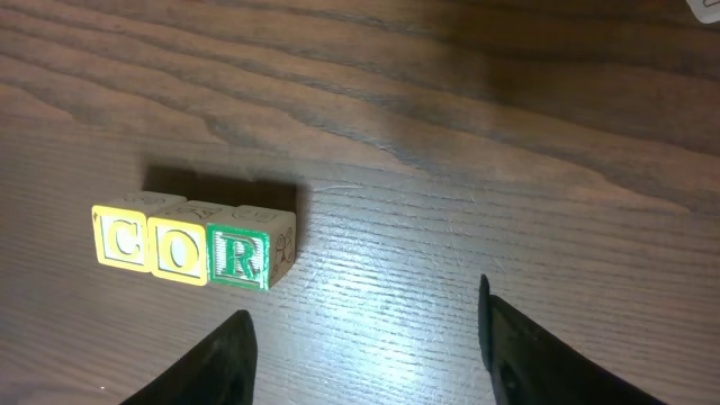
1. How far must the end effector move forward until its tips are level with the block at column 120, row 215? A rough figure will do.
8cm.
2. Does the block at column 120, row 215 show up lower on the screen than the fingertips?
No.
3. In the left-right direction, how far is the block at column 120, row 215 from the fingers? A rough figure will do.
Left by 11cm.
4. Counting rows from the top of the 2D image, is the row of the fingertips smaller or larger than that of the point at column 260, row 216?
Larger.
